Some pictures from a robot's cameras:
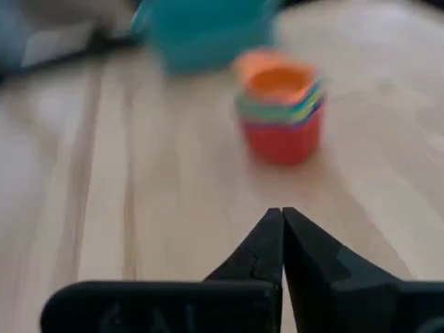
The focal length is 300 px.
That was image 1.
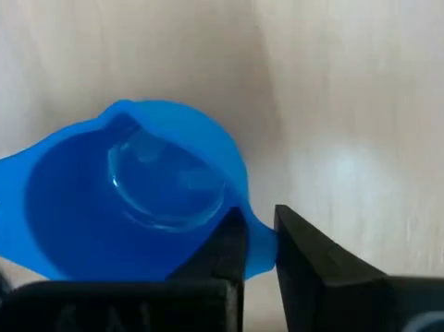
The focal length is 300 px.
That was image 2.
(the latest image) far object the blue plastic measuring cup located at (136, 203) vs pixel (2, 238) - the blue plastic measuring cup located at (136, 203)
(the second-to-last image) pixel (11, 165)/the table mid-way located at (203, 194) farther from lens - pixel (11, 165)
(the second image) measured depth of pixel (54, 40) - 5 inches
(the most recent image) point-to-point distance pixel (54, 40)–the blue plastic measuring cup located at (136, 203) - 3 inches
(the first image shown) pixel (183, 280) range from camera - 9 inches
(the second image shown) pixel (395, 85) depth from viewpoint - 5 inches
